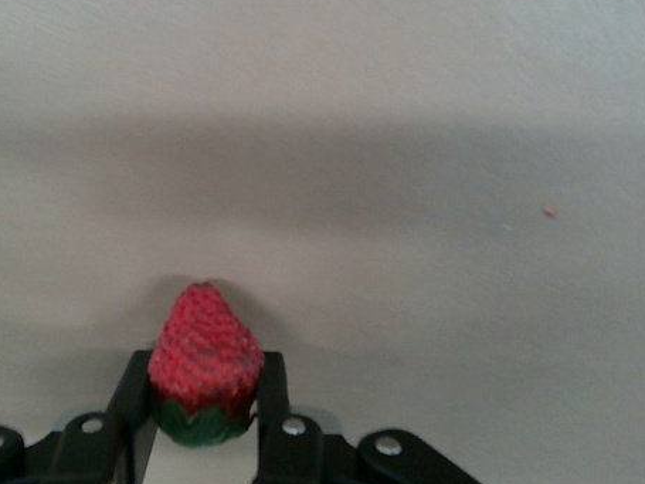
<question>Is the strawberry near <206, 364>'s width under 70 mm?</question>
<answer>yes</answer>
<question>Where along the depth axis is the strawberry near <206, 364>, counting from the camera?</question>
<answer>137 mm</answer>
